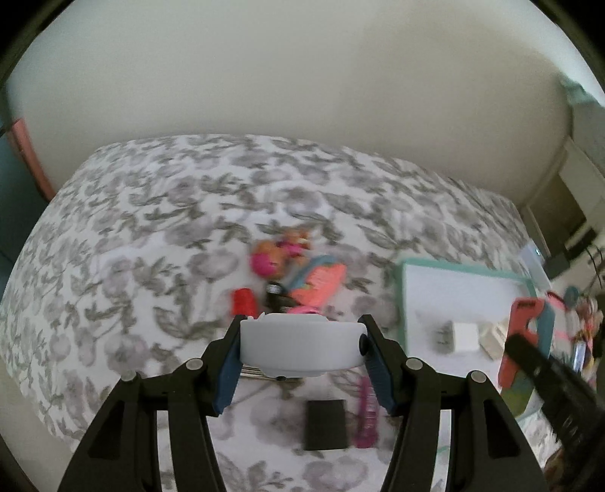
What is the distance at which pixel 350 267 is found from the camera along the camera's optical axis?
28.7cm

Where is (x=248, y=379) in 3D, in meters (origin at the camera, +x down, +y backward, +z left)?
(0.121, -0.211, 0.054)

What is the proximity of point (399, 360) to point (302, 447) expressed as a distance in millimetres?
179

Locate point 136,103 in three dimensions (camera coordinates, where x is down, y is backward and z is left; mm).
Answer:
(-420, -397, 445)

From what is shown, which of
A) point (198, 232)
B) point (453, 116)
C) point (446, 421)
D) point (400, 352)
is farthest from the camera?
point (453, 116)

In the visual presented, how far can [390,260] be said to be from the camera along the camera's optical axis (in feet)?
0.97

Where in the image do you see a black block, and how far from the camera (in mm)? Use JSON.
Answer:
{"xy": [326, 424], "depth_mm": 169}

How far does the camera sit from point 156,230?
0.30 m

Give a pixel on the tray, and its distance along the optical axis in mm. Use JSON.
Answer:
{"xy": [404, 303], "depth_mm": 233}

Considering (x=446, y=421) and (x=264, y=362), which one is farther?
(x=446, y=421)

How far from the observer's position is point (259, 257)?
0.818 feet

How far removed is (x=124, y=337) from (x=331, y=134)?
1.706ft

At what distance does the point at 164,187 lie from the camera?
0.36m

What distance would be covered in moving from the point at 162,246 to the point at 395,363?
319mm

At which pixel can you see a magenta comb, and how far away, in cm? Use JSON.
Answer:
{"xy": [365, 416], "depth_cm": 18.6}

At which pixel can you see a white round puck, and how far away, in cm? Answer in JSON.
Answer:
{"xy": [303, 344], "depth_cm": 8.4}

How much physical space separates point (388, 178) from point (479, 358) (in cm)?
33.8

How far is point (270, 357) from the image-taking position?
85 mm

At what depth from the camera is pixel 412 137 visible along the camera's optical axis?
413mm

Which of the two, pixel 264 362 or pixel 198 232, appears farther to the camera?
pixel 198 232

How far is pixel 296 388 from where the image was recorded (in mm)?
209
